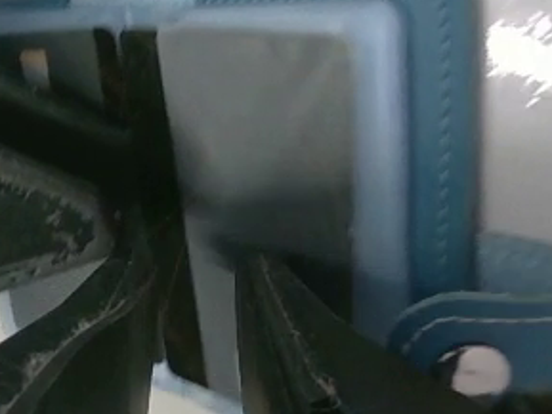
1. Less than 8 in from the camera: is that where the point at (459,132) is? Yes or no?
Yes.
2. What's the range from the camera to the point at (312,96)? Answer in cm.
Around 13.1 cm.
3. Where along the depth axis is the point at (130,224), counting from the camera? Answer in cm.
Around 16.8 cm.
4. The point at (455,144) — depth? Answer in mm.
Around 121 mm.
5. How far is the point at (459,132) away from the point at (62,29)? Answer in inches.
Around 4.0 in.
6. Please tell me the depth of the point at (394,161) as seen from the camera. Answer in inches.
Around 4.9 in.
